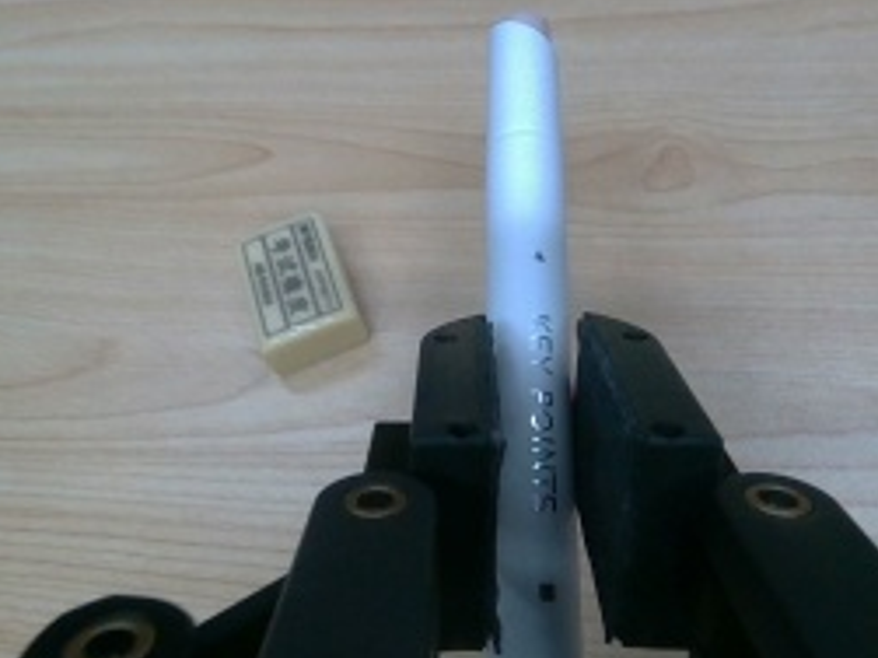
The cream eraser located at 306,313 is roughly 2.1cm across.
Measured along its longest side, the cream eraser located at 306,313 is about 3.3cm.
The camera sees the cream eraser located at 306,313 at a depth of 16.4cm.
